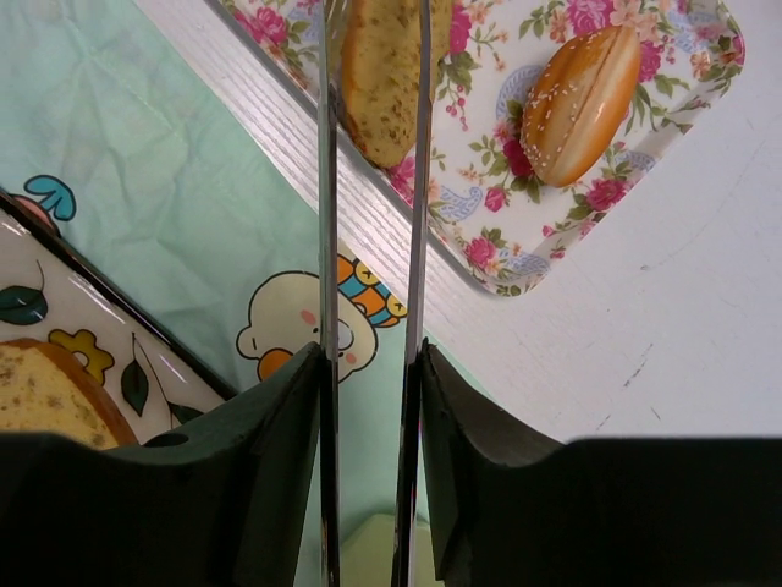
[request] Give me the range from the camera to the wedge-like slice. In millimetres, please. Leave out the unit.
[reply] 214
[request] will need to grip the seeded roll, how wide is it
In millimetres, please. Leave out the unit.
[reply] 46
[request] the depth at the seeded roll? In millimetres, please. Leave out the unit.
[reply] 223
